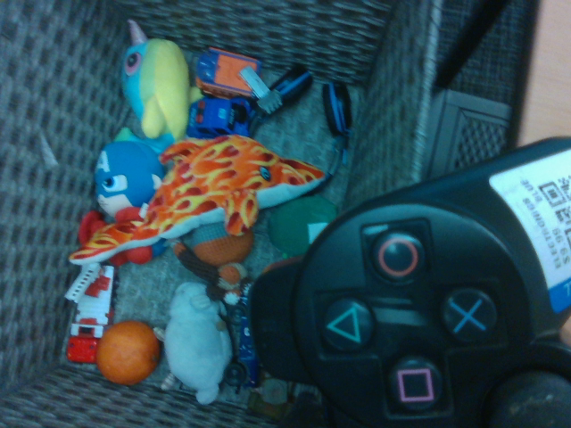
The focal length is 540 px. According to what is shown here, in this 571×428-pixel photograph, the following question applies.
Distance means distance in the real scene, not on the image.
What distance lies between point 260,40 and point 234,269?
29.5 cm

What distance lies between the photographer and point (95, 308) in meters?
0.72

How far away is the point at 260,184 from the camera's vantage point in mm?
671

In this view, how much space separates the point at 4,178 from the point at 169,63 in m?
0.27

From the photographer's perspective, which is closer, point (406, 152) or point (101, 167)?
point (406, 152)

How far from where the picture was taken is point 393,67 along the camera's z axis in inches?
21.34

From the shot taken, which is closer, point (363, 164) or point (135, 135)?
point (363, 164)

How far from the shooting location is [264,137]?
76.7cm

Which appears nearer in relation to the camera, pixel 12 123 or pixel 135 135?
pixel 12 123

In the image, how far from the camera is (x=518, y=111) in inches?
11.87

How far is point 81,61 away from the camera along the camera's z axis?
2.113 ft

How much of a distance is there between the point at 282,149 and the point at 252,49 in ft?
0.46

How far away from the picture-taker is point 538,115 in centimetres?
29.9

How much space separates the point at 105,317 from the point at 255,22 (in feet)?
1.40

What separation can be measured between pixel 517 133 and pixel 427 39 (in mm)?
145

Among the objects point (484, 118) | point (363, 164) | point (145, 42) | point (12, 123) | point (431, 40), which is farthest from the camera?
point (484, 118)

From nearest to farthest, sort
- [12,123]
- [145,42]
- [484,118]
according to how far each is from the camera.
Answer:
[12,123] < [145,42] < [484,118]

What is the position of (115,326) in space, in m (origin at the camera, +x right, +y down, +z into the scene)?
(-0.223, 0.154, 0.708)

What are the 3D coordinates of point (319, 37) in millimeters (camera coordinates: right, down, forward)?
(40, -207, 659)

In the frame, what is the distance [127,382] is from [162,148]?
307 mm

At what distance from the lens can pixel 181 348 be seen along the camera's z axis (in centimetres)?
67.1

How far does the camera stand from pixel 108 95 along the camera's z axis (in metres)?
0.72

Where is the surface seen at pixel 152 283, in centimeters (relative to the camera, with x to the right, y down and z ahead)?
(-18.8, 10.5, 75.8)
